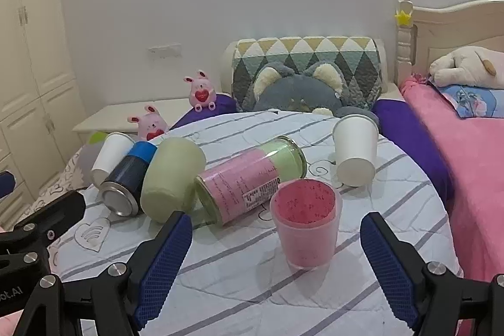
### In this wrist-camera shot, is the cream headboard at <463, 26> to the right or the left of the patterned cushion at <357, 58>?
Right

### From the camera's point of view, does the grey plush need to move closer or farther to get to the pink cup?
Closer

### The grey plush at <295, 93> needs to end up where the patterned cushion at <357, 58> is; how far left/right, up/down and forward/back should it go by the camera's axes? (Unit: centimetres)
27.2 centimetres right; 17.2 centimetres up; 5.6 centimetres forward

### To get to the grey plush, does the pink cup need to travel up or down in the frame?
Up

